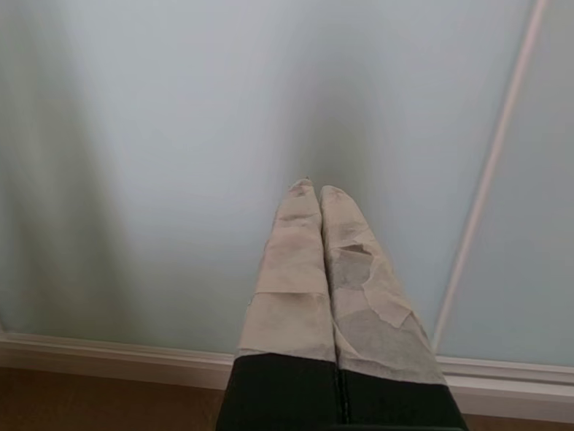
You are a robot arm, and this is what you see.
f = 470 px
Say how much deeper the spot at (472, 316) sits than the spot at (138, 151). A rough figure will do.
Answer: 131 millimeters
Between the spot at (159, 312) and the spot at (144, 286), what's the distance? A rough figure will do.
Answer: 65 millimeters
Given 400 millimeters, is the spot at (159, 312) nearer the camera than that? Write 1 for yes and 0 for no.
Answer: 0
For the log: distance between the spot at (138, 151) and the spot at (472, 316)? A rough figure will do.
Answer: 597 millimeters
Is the gap between the camera and the spot at (89, 142) smaller than 500 millimeters? Write 1 for yes and 0 for no.
Answer: 0
Depth order question: does the spot at (264, 31) come after the spot at (144, 286) going away from the camera? Write 1 for yes and 0 for no.
Answer: 0
